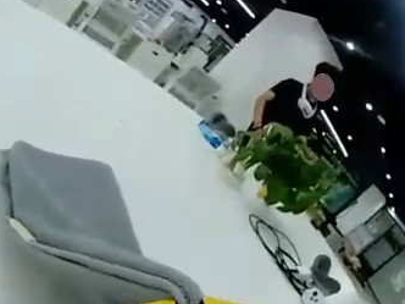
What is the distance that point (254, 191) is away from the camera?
1049 millimetres

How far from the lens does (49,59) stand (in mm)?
549

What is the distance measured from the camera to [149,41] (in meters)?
2.60

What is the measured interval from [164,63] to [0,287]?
2.83 metres

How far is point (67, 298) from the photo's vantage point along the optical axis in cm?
18.4

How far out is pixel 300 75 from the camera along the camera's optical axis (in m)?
3.38

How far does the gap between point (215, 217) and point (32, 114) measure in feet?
1.48

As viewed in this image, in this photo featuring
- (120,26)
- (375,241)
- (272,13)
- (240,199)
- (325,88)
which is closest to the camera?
(240,199)

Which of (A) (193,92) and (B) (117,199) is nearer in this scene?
(B) (117,199)

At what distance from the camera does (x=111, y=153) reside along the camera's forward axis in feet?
1.53

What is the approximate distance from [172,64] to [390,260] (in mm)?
5591

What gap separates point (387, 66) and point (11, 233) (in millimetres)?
4046

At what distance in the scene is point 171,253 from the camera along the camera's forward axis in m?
0.38

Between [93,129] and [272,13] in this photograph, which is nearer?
[93,129]

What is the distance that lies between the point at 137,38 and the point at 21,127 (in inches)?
100.85

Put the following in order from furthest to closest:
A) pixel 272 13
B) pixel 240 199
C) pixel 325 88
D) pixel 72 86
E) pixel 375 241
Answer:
pixel 375 241 → pixel 272 13 → pixel 325 88 → pixel 240 199 → pixel 72 86

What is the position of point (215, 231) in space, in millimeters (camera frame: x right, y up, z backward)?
(28, -171, -542)

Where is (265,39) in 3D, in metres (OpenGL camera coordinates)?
(0.968, 1.769, -3.691)

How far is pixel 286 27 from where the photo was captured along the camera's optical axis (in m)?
3.53

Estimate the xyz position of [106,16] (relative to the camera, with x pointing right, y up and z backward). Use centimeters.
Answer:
(-98.0, 144.2, -231.0)

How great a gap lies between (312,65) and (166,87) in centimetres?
211.9

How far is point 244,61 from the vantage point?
3.69m

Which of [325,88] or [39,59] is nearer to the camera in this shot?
[39,59]
